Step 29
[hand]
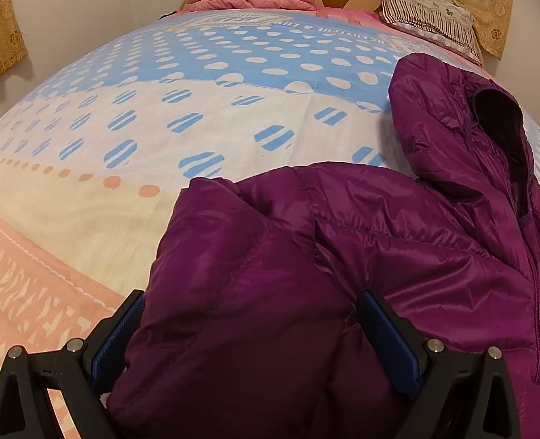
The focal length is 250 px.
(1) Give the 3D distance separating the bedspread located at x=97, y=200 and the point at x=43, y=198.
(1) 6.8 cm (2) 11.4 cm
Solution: (1) 6.8 cm
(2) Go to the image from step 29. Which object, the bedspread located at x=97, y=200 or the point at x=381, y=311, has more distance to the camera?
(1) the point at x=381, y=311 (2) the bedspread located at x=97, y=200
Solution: (2) the bedspread located at x=97, y=200
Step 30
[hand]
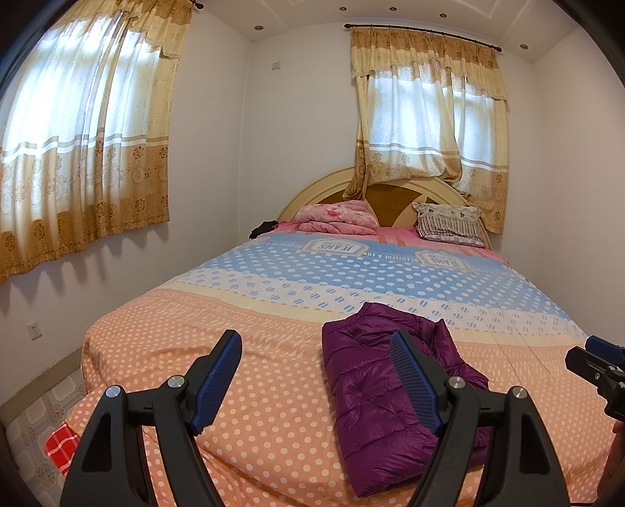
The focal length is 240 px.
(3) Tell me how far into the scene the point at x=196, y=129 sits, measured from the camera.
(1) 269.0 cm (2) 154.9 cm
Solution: (2) 154.9 cm
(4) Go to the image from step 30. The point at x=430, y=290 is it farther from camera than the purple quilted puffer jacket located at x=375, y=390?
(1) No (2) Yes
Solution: (2) Yes
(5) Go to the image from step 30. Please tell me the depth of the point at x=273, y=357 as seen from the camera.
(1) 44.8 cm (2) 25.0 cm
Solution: (1) 44.8 cm
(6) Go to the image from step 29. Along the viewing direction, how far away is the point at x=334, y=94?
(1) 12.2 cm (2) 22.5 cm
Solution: (2) 22.5 cm
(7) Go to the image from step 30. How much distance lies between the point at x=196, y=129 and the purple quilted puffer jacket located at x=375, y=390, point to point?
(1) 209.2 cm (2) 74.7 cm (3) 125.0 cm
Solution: (1) 209.2 cm
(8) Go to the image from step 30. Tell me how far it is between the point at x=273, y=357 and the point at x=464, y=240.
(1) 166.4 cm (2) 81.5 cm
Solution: (1) 166.4 cm
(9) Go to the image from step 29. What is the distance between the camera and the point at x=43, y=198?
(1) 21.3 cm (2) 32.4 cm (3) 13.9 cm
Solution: (3) 13.9 cm
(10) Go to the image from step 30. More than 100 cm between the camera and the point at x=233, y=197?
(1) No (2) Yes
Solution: (2) Yes
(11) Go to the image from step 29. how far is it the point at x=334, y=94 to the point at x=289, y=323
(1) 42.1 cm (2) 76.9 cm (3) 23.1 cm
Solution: (3) 23.1 cm
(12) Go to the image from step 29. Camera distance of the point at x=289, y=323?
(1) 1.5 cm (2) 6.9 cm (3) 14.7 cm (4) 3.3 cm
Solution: (2) 6.9 cm
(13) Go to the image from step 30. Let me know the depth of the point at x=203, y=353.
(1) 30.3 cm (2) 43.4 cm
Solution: (2) 43.4 cm
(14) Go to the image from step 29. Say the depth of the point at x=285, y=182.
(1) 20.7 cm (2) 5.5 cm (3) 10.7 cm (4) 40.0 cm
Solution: (3) 10.7 cm
